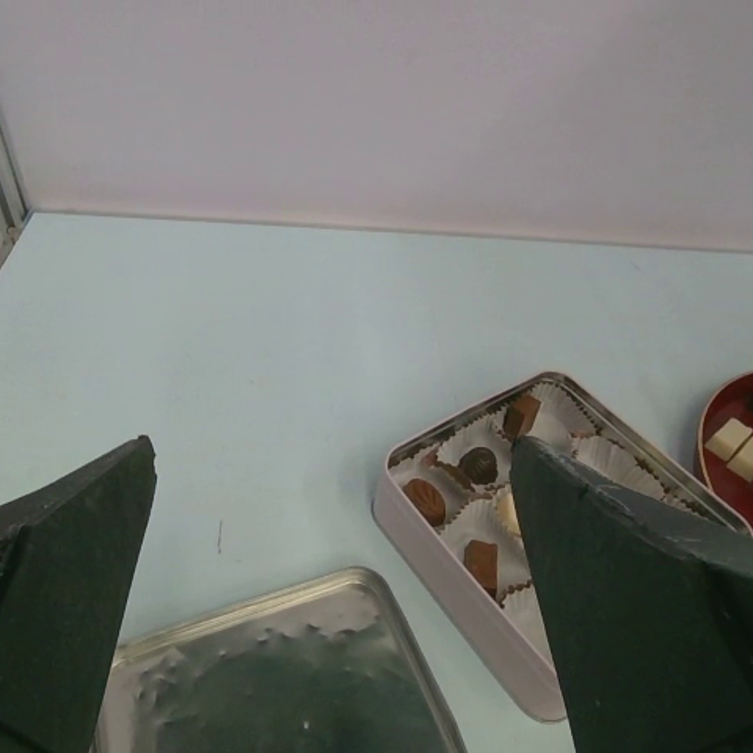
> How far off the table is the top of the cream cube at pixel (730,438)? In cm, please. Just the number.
2.1
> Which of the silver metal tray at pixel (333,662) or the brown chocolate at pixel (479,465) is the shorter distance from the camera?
silver metal tray
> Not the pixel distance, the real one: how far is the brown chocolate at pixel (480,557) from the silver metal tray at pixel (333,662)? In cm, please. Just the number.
11.5
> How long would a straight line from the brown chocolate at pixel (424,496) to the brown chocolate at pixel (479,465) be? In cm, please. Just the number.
5.5
